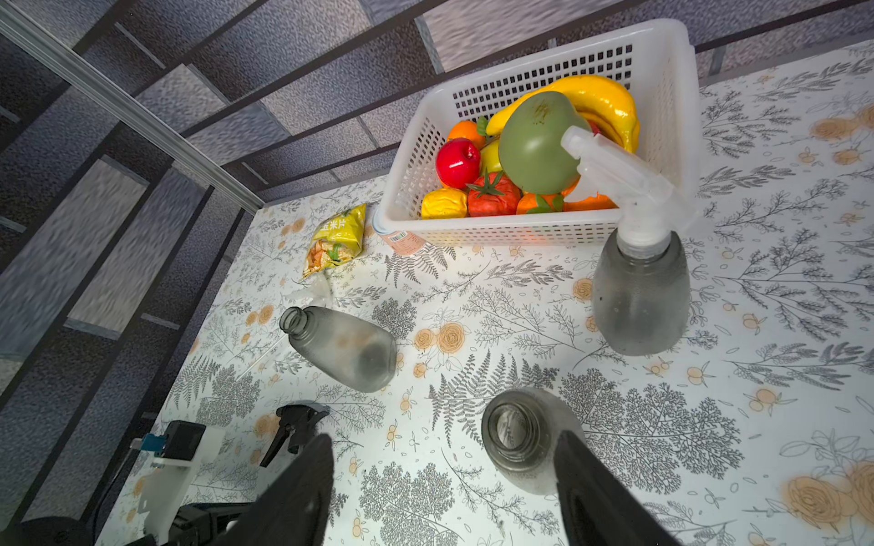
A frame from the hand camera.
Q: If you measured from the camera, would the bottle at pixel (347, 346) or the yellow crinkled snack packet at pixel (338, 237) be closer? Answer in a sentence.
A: Comparing the bottle at pixel (347, 346) and the yellow crinkled snack packet at pixel (338, 237), the smaller distance from the camera belongs to the bottle.
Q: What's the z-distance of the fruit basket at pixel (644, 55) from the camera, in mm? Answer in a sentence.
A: In this image, the depth of the fruit basket at pixel (644, 55) is roughly 375 mm.
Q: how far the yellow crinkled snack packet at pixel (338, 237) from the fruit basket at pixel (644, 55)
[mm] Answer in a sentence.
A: As the crow flies, the yellow crinkled snack packet at pixel (338, 237) to the fruit basket at pixel (644, 55) is 507 mm.
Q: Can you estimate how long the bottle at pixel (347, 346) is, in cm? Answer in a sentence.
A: The maximum extent of the bottle at pixel (347, 346) is roughly 15.6 cm.
